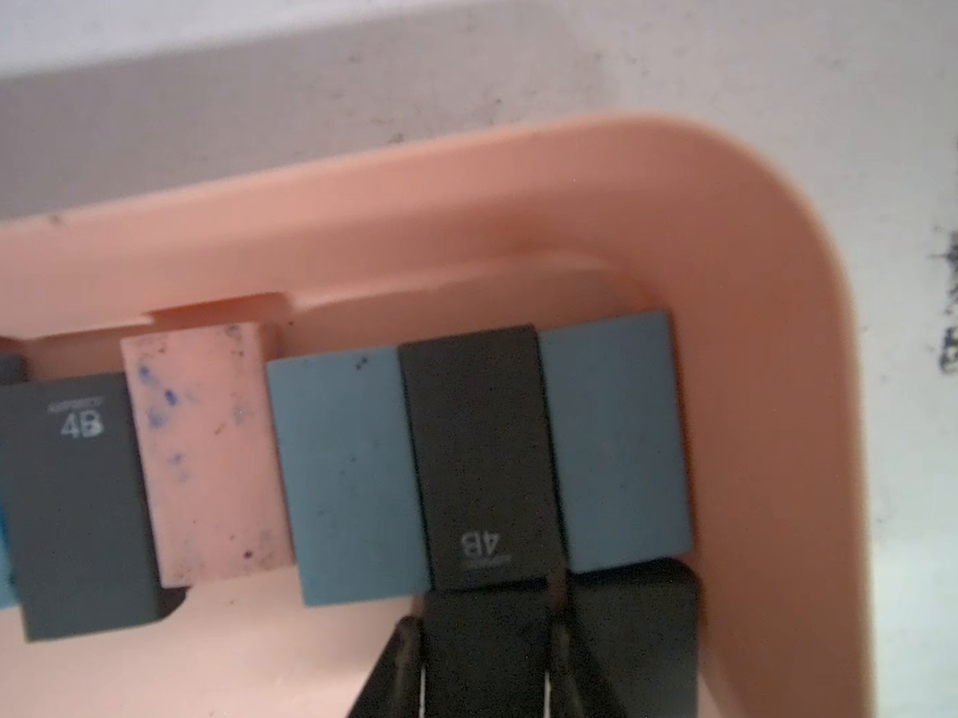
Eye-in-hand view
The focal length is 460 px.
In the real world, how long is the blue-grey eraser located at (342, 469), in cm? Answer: 4.4 centimeters
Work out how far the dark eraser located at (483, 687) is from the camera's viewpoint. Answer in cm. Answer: 8.8 centimeters
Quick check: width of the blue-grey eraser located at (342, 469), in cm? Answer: 2.4 centimeters
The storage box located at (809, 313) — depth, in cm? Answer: 5.7 centimeters
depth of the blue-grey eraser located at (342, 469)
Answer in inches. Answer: 3.3 inches
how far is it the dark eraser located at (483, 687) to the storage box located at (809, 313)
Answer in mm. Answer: 81 millimeters
